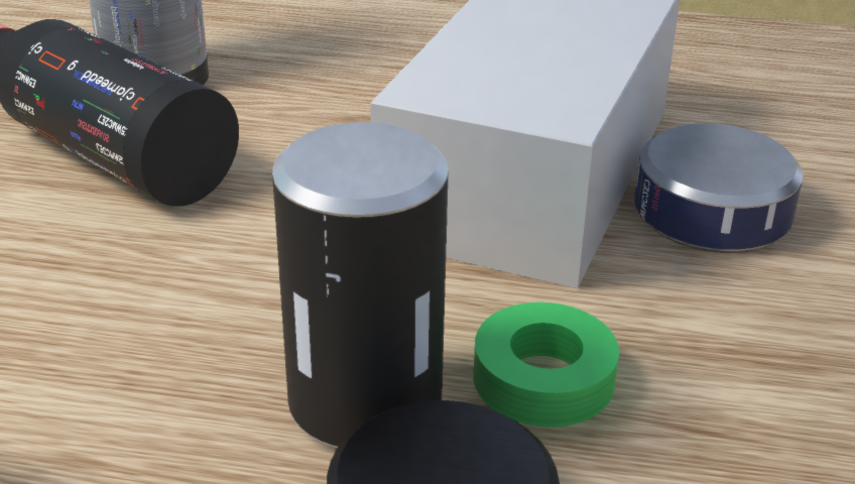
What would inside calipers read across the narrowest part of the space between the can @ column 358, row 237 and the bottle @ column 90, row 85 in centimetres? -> approx. 15.1 cm
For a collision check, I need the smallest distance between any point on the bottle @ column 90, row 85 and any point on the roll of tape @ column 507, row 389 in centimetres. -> approx. 19.8 cm
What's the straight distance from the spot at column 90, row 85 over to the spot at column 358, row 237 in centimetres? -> approx. 27.2 cm
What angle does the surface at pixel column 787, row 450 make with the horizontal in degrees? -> approx. 0°
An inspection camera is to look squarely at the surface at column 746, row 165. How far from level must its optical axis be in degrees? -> approx. 90°
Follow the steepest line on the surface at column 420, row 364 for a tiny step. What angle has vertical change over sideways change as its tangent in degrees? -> approx. 90°
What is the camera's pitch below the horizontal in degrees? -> approx. 34°
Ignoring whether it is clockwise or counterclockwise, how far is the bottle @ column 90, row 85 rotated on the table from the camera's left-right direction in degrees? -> approx. 41°
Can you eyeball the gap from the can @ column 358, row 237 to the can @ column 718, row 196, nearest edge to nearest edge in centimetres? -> approx. 16.6 cm
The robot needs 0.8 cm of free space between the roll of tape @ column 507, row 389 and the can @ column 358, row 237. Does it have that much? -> yes
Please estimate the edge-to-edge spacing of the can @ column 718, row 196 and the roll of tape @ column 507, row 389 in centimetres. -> approx. 10.0 cm
